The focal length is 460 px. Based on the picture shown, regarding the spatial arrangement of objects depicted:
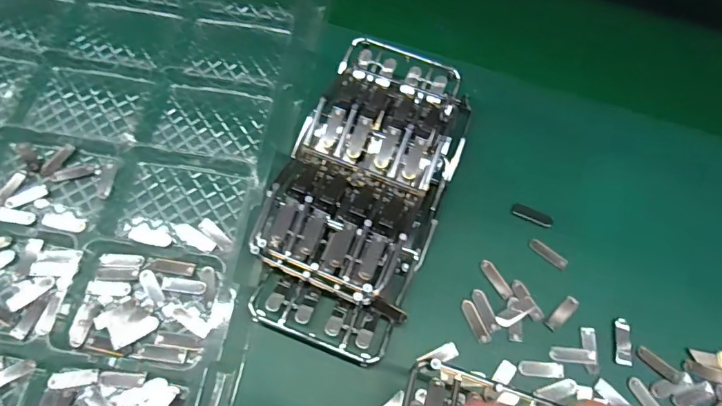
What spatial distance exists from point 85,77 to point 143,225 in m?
0.142

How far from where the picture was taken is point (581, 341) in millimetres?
294

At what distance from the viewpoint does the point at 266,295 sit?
0.292 meters

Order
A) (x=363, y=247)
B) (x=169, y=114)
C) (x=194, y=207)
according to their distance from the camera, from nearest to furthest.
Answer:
1. (x=363, y=247)
2. (x=194, y=207)
3. (x=169, y=114)

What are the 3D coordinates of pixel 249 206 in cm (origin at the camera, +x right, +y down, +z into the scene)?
(-7.4, 0.2, 30.3)

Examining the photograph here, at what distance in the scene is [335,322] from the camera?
0.932ft

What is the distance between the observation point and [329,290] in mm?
286

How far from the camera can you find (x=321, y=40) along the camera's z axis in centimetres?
38.3

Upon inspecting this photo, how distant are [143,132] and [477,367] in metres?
0.287

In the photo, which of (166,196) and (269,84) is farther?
(269,84)

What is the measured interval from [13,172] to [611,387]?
42.4 cm

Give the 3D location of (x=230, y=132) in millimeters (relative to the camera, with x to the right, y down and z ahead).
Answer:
(-98, -53, 347)

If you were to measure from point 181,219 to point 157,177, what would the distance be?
0.041 metres

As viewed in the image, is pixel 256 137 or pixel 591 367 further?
pixel 256 137

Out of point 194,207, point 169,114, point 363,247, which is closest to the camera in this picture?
point 363,247

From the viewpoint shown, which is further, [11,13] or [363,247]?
[11,13]

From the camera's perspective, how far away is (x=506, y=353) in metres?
0.289

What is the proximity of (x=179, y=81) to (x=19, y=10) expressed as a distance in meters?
0.160

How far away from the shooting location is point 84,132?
34.1 centimetres

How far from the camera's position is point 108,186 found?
1.068 ft

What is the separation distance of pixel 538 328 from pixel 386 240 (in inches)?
4.57

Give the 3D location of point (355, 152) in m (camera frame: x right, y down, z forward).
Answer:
(-0.003, -0.034, 0.308)

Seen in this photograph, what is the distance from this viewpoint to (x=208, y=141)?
0.342 m
